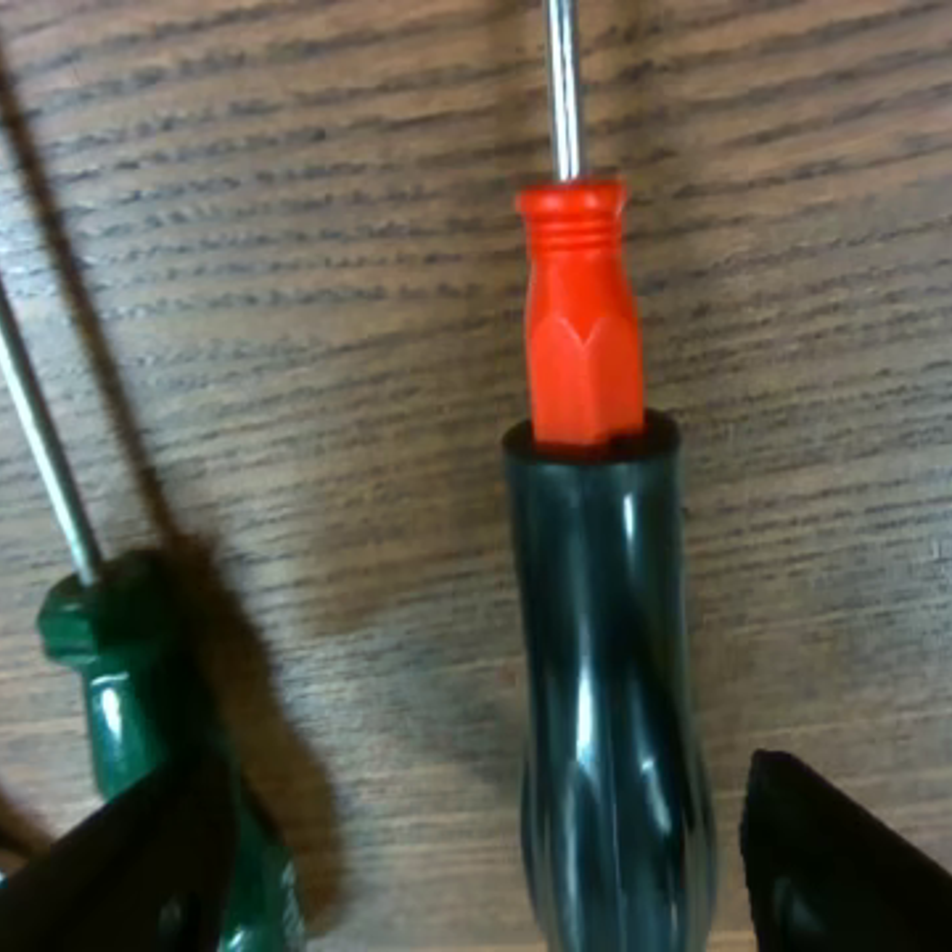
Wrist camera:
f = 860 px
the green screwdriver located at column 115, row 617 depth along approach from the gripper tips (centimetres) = 1
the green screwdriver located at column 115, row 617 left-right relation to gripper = left
